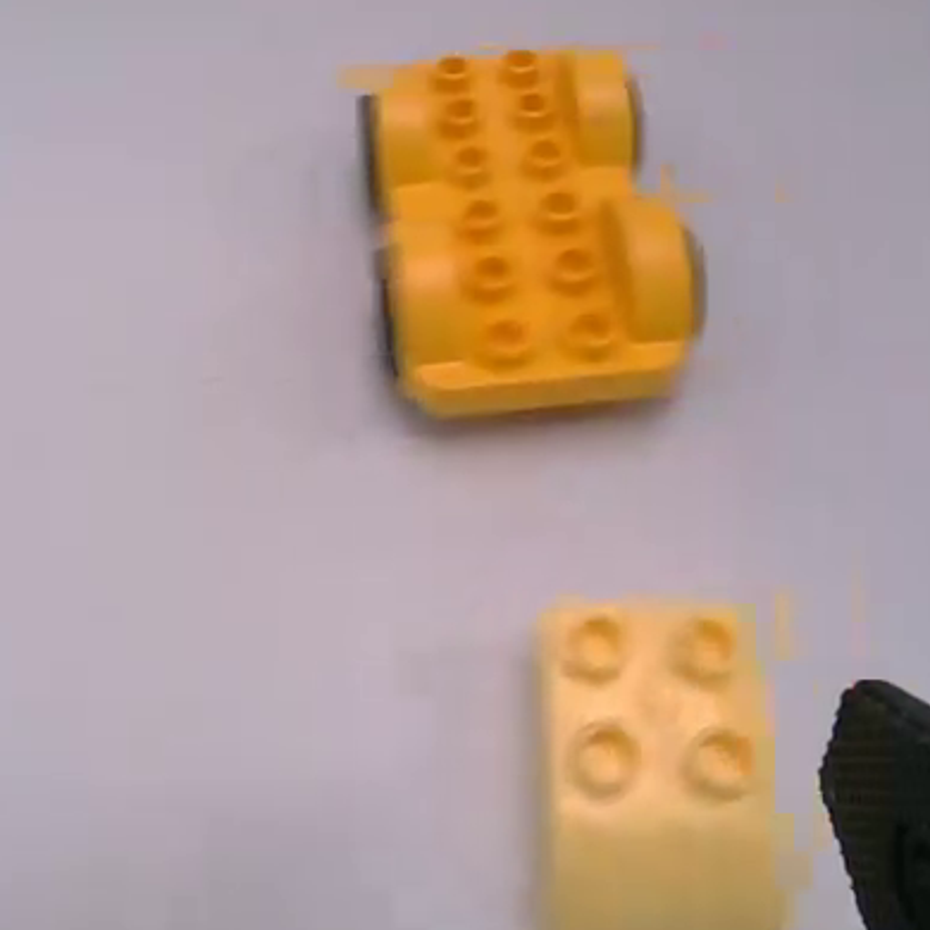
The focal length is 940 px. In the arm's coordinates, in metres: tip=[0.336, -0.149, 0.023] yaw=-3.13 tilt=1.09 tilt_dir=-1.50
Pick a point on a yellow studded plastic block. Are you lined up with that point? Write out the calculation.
Yellow studded plastic block: at (666, 835)
Going straight down, the gripper lands at: (430, 855)
Offset right in the image ≈ 0.034 m
Offset up in the image ≈ -0.001 m
Image right, in the arm's axes = (cos(yaw), sin(yaw)) = (cos(-3.13), sin(-3.13)) = (-1.000, -0.012)
Image up, in the arm's axes = (-sin(yaw), cos(yaw)) = (0.012, -1.000)
Move = offset right × image right + offset up × image up = 0.034 × (-1.000, -0.012) + (-0.001) × (0.012, -1.000) = (-0.034, 0.001) m
New position = tip + move = (0.336, -0.149) + (-0.034, 0.001) = (0.302, -0.148) m
Distance to move = √((-0.034)² + 0.001²) = 0.034 m
Lined up (within 0.02 m)? 0.034 ≥ 0.02, so no
